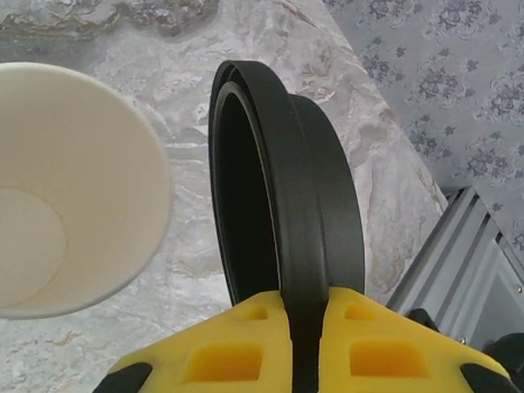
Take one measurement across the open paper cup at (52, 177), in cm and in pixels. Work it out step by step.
Physical span ≈ 8.7 cm
Opposite edges: (52, 66), (52, 316)
Apparent span = 316 - 66 = 250 px
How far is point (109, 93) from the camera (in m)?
0.171
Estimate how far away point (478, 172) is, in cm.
55.6
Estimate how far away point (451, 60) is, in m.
0.515
